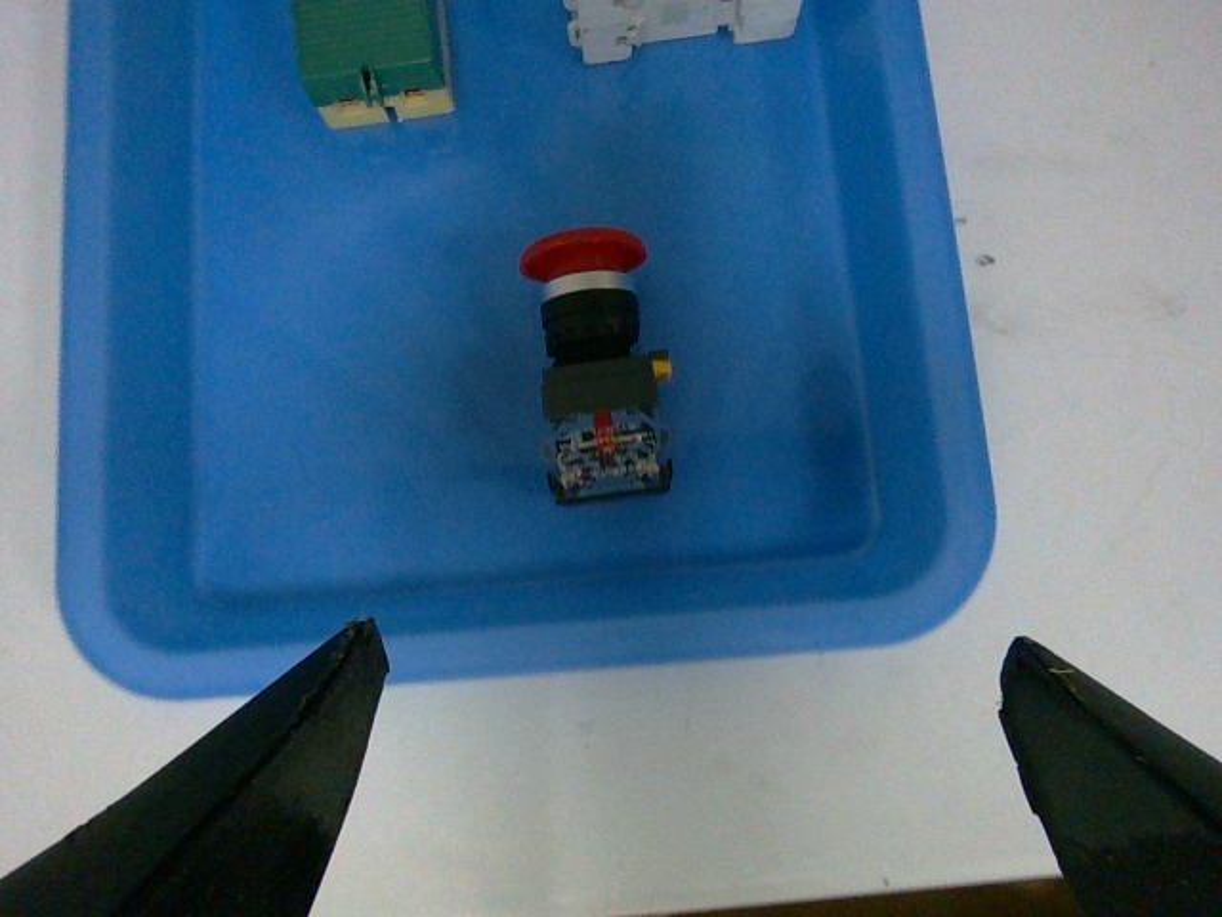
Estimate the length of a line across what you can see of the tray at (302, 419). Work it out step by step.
Actual span ≈ 26.4 cm
Opposite edges: (63, 348), (970, 348)
Apparent span = 970 − 63 = 907 px
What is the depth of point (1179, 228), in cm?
25.0
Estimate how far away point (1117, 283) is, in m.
0.248
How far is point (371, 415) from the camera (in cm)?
24.9
